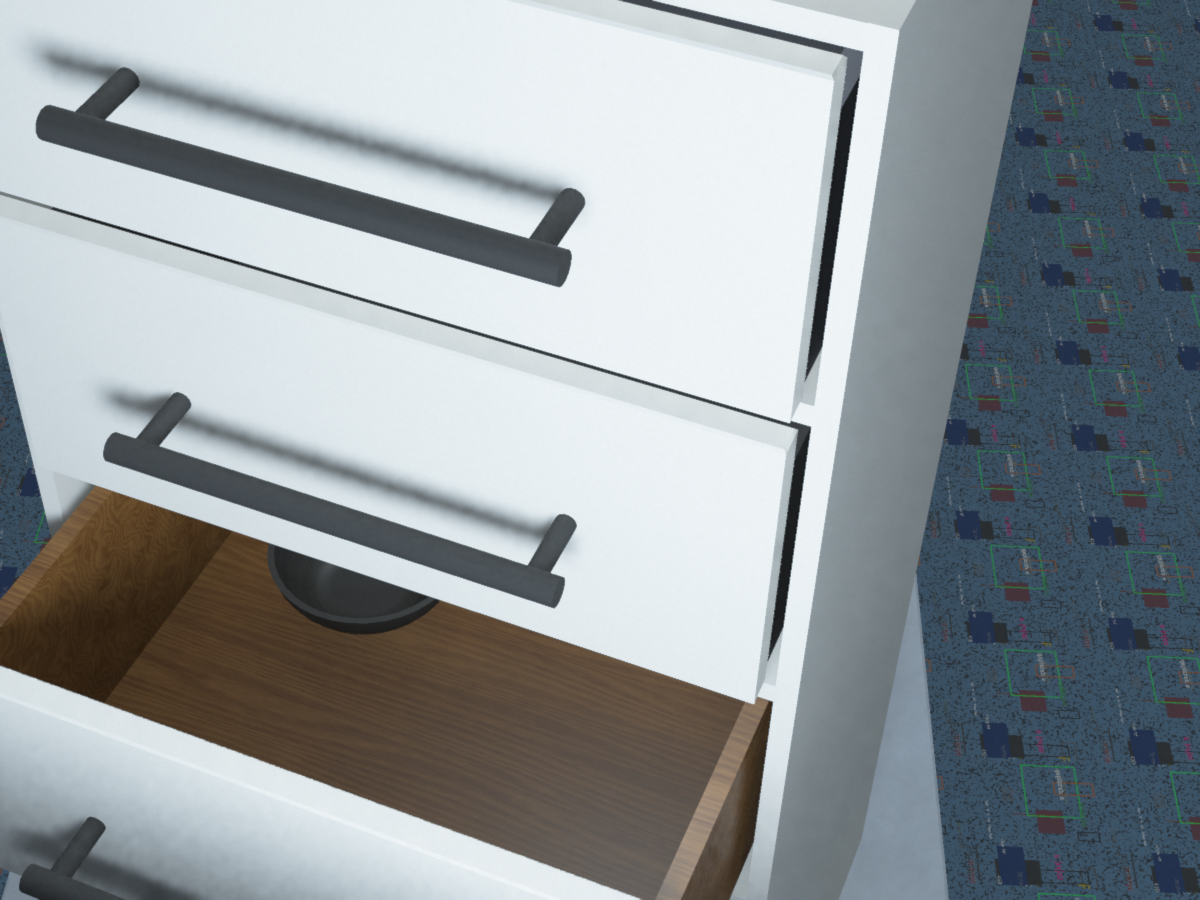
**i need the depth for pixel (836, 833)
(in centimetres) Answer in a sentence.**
Pixel (836, 833) lies at roughly 100.0 cm from the camera.

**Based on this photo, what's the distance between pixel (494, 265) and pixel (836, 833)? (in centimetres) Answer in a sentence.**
Measured in 3D, the distance from pixel (494, 265) to pixel (836, 833) is 52.5 cm.

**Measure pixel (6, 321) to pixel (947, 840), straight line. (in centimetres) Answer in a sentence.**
Pixel (6, 321) and pixel (947, 840) are 166.5 cm apart.

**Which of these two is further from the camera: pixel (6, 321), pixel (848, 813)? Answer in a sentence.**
Measured from the camera, the farther of pixel (6, 321) and pixel (848, 813) is pixel (848, 813).

